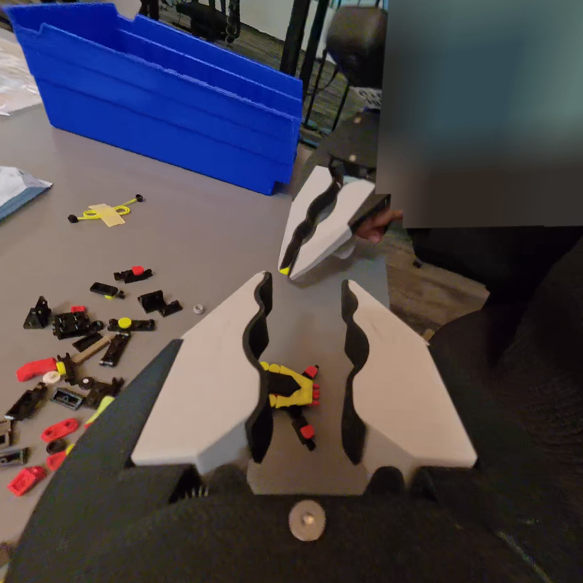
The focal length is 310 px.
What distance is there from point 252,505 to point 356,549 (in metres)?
0.018

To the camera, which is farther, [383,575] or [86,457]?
[86,457]

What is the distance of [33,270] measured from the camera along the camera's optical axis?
9.68 inches

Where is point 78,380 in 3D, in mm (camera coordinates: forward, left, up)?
(196, 130, -56)

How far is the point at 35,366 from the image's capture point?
18.9 centimetres

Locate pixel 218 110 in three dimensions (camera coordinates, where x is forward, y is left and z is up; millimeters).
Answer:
(356, 77, 195)

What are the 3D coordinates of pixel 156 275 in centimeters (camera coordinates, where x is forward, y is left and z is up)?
(27.4, 11.3, 1.2)

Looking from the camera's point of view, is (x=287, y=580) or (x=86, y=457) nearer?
(x=287, y=580)

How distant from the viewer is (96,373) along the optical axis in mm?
202

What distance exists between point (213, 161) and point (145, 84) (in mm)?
94

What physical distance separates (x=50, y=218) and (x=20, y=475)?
218 mm

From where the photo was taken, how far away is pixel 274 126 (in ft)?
1.181

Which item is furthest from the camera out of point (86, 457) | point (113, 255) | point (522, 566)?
point (113, 255)

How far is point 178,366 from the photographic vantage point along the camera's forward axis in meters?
0.086

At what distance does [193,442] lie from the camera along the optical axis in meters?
0.066

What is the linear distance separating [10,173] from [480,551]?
407 millimetres

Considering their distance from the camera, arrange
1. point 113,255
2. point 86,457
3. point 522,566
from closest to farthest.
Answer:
point 522,566 < point 86,457 < point 113,255

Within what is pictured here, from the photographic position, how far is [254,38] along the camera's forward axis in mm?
4741

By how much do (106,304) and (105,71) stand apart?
259 mm

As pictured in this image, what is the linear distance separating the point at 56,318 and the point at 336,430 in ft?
0.664

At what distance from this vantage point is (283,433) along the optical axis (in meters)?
0.202

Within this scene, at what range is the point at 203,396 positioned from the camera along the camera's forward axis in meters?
0.077

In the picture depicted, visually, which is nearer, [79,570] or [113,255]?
[79,570]
